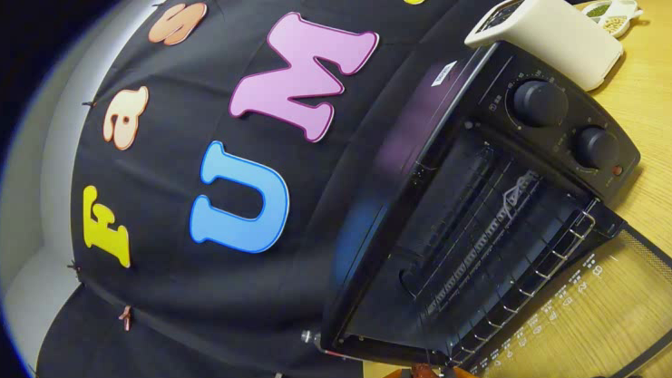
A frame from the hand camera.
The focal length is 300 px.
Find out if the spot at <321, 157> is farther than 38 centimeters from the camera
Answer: Yes
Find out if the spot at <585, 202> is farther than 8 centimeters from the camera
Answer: Yes
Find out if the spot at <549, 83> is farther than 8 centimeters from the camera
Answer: Yes
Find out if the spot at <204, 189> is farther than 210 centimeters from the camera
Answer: No
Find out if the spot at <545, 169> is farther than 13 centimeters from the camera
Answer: Yes
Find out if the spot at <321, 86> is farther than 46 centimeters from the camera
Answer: Yes
